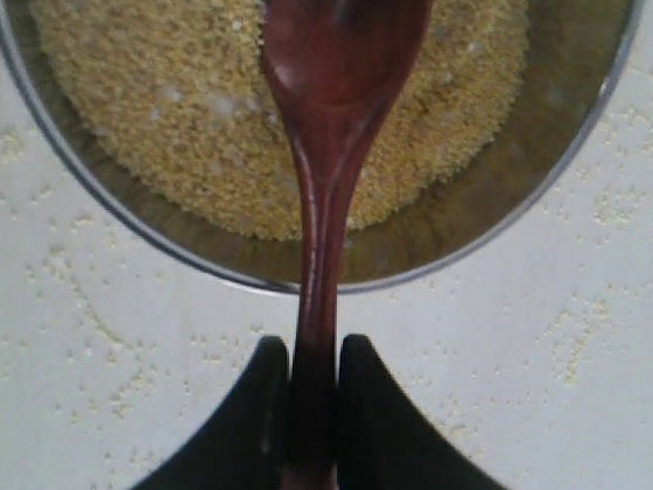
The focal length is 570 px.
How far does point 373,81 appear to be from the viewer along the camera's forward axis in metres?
0.110

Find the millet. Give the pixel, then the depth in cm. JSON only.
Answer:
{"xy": [145, 99], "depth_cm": 12.1}

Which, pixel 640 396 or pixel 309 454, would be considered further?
pixel 640 396

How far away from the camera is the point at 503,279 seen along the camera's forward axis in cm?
24.4

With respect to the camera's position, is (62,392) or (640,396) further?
(640,396)

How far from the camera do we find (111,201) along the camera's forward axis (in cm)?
11.2

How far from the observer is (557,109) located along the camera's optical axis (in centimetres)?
14.9

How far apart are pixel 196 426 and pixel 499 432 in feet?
0.481

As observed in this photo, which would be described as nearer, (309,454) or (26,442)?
(309,454)

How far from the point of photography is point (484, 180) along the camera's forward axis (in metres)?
0.156

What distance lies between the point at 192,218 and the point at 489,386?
0.183 m

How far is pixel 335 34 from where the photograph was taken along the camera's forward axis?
0.355 ft

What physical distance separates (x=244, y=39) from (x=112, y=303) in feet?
0.336

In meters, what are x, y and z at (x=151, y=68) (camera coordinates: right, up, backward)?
(-0.037, 0.037, -0.121)

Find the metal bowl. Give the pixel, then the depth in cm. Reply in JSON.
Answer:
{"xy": [505, 219], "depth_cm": 14.5}

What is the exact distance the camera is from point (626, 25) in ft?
0.444

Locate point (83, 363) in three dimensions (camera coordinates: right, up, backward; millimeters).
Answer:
(-82, -40, -194)

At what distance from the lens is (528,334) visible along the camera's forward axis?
26.2 centimetres

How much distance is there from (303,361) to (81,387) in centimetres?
12.4

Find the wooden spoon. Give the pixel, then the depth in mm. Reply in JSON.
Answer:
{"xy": [321, 193], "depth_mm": 109}
